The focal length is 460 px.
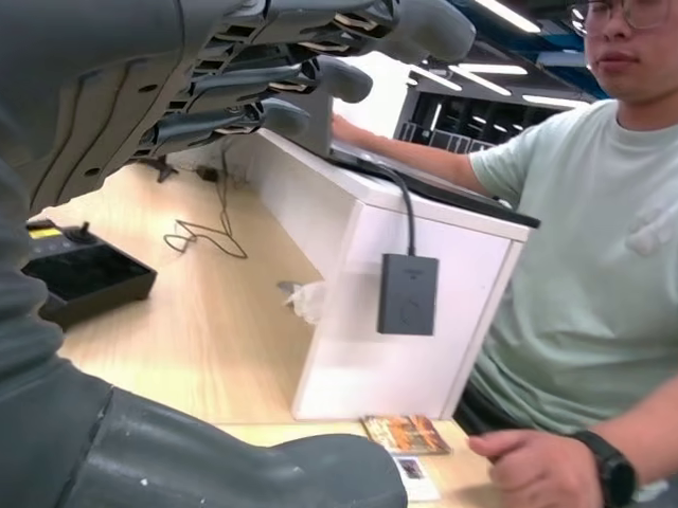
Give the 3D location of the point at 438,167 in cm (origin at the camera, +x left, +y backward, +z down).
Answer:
(-18.3, -83.3, -15.8)

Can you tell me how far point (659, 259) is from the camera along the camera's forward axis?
1.820 feet

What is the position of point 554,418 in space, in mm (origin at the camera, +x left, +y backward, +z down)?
(-324, -665, 248)

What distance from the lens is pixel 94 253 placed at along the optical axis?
0.605m

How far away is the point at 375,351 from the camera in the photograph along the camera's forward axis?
47.4cm

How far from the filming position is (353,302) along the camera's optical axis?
1.447 ft

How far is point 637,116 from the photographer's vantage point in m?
0.595

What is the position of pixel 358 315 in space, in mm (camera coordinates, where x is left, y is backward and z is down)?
(-20, -450, 61)

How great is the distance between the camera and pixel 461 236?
0.457 metres

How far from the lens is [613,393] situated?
0.630 metres

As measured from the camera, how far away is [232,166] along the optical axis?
1.728 m

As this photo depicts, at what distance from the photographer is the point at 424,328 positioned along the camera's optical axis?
0.400 m

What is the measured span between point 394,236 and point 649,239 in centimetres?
36.8
